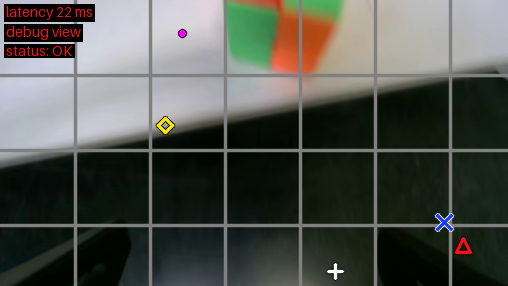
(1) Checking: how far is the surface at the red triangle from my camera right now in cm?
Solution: ~22.6 centimetres.
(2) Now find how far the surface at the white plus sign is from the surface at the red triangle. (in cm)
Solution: ~11.6 centimetres.
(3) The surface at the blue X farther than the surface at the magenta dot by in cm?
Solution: ~6.2 centimetres.
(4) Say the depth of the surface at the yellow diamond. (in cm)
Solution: ~15.8 centimetres.
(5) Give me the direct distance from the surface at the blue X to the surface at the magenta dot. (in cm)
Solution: ~26.7 centimetres.
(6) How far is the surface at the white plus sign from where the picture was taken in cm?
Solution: ~22.0 centimetres.
